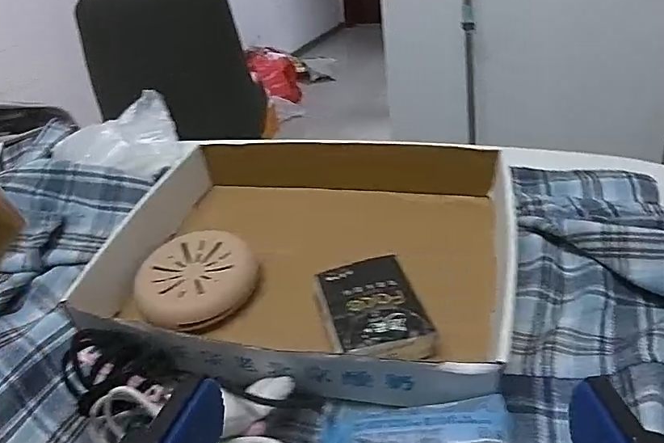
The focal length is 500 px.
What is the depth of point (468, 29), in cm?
122.0
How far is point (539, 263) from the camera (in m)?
0.301
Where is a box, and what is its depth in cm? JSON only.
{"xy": [313, 364], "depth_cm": 21.4}
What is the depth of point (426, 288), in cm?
29.1
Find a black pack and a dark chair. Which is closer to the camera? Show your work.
Black pack: at (378, 308), depth ≈ 25.0 cm
Dark chair: at (168, 53), depth ≈ 95.7 cm
Depths: 25.0 < 95.7
Answer: black pack
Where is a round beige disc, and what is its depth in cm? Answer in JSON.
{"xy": [196, 284], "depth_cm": 28.2}
